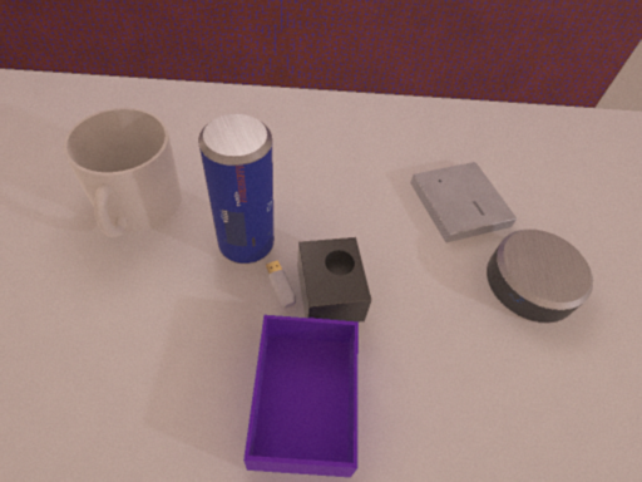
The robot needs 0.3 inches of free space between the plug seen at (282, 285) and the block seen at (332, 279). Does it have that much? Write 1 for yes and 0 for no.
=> 0
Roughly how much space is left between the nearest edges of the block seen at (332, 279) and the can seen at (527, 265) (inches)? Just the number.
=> 4.8
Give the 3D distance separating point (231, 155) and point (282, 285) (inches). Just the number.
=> 5.2
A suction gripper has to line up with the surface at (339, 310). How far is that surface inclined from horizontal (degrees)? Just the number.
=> 90
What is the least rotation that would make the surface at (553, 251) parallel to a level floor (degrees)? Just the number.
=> 0
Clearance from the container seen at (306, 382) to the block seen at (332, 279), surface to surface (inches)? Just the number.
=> 0.3
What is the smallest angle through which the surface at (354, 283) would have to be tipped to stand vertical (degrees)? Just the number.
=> 90
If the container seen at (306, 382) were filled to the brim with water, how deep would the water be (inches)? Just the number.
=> 1.3
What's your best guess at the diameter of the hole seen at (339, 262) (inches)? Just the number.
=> 1.0
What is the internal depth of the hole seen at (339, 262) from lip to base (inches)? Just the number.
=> 0.6
